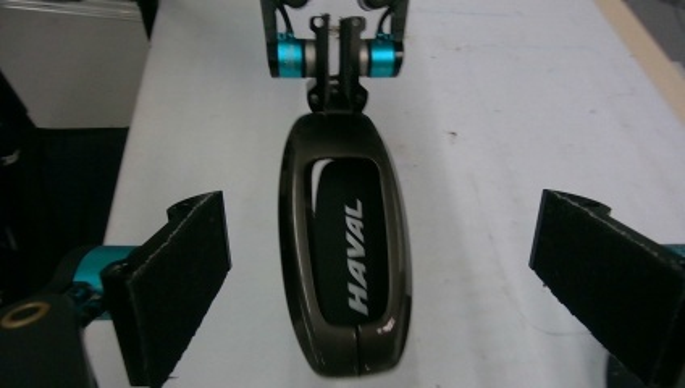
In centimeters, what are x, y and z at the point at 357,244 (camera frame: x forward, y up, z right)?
(11.3, -1.7, 0.5)

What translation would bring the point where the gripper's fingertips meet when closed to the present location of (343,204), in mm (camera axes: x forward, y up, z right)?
(6, 3, -8)

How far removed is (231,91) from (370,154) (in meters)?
0.214

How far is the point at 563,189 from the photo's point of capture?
0.945 ft

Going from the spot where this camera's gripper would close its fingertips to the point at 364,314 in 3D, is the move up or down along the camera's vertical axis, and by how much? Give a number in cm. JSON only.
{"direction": "down", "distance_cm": 2.9}

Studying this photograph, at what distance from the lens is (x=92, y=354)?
0.628 ft

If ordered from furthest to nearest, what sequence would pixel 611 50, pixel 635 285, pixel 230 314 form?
pixel 611 50, pixel 230 314, pixel 635 285

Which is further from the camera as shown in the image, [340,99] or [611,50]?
[611,50]

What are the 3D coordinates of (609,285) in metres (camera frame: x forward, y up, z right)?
(0.072, -0.019, 0.055)

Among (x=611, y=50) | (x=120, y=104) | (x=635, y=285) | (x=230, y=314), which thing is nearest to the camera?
(x=635, y=285)

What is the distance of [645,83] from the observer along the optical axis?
14.64 inches

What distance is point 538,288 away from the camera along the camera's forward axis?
0.800 ft

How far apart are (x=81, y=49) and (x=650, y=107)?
134.3cm

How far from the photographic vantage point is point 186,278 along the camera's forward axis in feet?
0.243

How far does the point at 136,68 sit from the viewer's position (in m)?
1.037

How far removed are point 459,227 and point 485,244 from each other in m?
0.022

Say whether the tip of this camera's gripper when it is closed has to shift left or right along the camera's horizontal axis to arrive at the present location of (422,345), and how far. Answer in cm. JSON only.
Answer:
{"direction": "right", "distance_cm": 4.1}

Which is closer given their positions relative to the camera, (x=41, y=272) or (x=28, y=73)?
(x=41, y=272)

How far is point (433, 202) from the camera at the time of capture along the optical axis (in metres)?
0.266

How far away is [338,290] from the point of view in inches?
4.17

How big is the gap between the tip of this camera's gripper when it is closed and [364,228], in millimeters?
6

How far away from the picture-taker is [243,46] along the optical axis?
0.322 metres

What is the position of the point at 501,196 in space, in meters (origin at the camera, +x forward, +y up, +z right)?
(0.277, -0.002, 0.126)

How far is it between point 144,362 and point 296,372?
157 mm

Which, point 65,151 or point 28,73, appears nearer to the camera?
point 65,151

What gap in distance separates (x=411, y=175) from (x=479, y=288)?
95 mm
